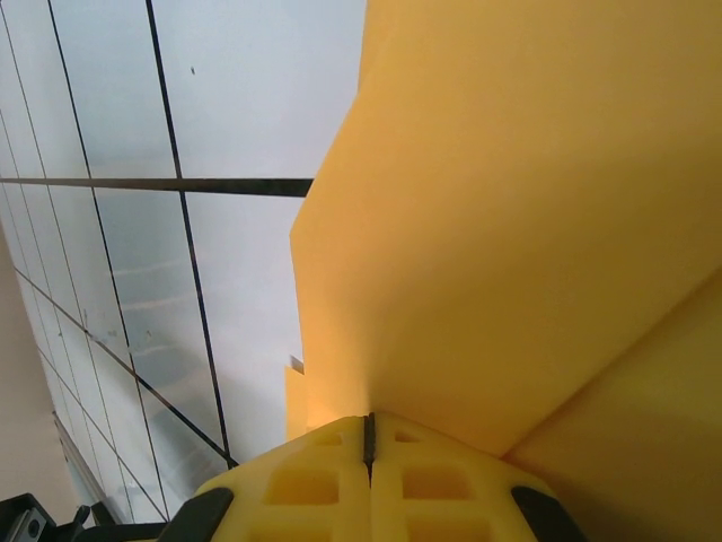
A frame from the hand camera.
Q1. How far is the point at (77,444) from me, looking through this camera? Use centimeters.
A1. 49.6

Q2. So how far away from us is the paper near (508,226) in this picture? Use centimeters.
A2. 6.2

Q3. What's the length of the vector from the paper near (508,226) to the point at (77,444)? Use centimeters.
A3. 58.4

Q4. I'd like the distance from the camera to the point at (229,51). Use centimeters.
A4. 10.1

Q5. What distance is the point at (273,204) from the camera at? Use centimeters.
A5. 10.4

